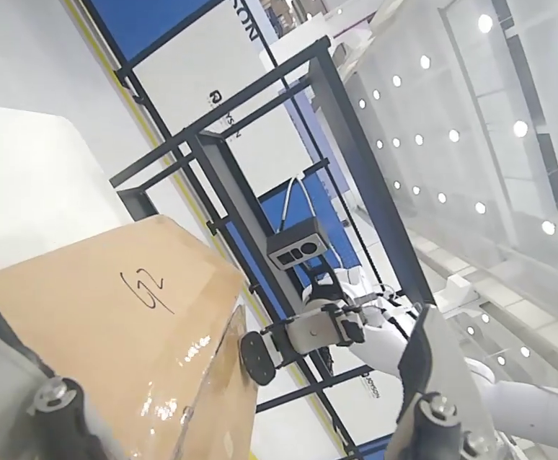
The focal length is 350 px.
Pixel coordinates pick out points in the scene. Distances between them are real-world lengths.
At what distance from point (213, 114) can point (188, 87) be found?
2.314 m

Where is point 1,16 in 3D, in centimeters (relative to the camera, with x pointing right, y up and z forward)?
(-139.1, 109.0, 175.1)

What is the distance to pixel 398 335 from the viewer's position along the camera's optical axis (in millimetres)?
489

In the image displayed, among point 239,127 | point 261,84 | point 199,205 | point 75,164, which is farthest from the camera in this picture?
point 199,205

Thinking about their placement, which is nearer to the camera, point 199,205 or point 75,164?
point 75,164

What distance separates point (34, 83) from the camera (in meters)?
1.743

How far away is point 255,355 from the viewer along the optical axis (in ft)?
1.143

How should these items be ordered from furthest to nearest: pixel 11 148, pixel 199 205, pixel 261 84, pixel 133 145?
pixel 199 205, pixel 133 145, pixel 261 84, pixel 11 148

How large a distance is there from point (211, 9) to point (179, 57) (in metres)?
0.404

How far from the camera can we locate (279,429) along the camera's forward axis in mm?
2328

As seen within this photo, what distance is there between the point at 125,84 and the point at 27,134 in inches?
109.56

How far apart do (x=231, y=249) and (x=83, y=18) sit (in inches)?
83.99

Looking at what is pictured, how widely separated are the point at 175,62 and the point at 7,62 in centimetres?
140.2

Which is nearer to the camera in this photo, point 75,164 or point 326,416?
point 75,164

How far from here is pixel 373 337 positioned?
486 mm

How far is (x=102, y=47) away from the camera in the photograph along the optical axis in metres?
2.848

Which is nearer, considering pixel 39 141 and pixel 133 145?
pixel 39 141

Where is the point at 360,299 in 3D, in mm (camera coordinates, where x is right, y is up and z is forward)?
(105, -89, 446)

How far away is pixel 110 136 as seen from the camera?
220.9cm

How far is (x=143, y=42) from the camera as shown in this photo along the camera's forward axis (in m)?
2.823

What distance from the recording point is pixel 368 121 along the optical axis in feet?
22.947

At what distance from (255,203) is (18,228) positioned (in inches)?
32.36

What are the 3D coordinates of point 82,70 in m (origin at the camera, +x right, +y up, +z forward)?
(-1.282, 1.045, 2.333)
